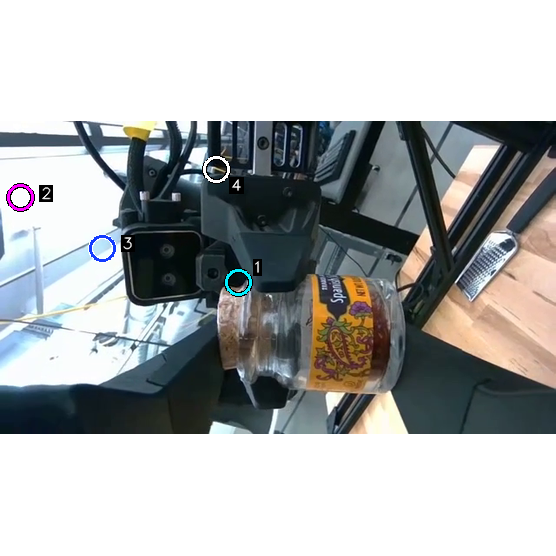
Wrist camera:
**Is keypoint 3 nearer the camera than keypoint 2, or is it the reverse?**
Keypoint 2

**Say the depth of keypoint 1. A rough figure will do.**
0.2 m

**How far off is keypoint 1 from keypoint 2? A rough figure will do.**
3.1 m

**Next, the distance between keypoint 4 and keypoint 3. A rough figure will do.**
4.3 m

